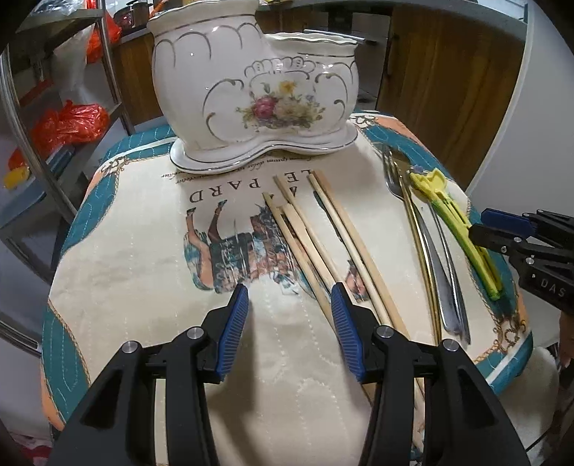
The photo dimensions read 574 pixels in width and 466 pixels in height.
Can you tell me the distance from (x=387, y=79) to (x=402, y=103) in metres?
0.094

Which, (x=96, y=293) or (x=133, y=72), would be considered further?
(x=133, y=72)

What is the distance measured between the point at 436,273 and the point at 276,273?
114mm

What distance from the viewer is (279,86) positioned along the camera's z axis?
0.141 meters

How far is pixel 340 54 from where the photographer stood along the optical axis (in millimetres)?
127

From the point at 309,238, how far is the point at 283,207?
1.34 inches

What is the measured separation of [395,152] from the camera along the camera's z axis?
194mm

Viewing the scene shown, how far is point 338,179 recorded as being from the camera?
7.68 inches

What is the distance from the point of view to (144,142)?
222 mm

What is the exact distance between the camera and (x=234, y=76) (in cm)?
12.0

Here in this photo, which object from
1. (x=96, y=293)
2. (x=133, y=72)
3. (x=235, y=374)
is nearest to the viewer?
(x=235, y=374)

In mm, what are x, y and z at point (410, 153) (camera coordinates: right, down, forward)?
(146, -95, 227)

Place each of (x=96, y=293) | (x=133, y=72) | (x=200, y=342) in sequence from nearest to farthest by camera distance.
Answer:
(x=200, y=342) < (x=96, y=293) < (x=133, y=72)

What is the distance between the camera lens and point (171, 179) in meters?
0.194

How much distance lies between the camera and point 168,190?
185 millimetres

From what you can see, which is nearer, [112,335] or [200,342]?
[200,342]

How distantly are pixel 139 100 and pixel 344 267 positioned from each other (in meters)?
1.703

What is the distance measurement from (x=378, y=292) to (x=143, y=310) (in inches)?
5.92

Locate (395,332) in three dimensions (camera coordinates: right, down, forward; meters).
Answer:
(0.041, 0.037, 0.073)

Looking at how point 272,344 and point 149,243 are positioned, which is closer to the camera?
point 272,344

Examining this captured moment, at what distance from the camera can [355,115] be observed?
10.80 inches

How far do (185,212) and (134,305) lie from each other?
0.273 ft

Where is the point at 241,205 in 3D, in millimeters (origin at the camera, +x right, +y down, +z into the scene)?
(-35, -22, 173)
